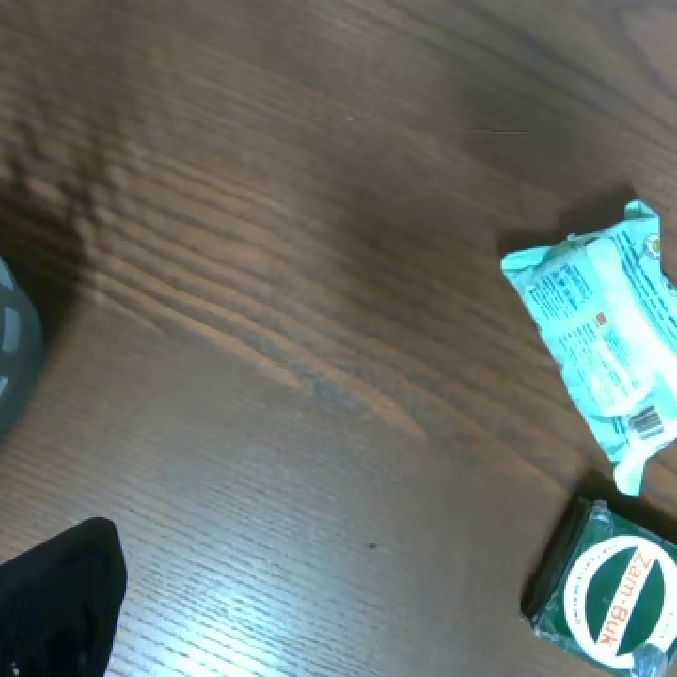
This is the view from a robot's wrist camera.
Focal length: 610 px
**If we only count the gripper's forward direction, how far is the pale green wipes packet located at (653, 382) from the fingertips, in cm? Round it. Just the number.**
17

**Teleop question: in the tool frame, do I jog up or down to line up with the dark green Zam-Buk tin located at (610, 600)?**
down

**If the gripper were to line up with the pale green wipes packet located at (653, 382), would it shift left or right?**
right

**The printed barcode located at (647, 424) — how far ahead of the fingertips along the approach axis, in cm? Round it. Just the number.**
16

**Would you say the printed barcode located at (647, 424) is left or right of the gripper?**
right

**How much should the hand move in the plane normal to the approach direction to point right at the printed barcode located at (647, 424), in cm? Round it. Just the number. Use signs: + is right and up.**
(10, -8)

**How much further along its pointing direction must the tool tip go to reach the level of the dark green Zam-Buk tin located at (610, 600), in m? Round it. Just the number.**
0.12

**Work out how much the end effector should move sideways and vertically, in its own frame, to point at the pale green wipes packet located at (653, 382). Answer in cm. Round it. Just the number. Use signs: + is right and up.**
(11, -6)

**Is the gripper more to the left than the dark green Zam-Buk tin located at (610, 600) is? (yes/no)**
yes

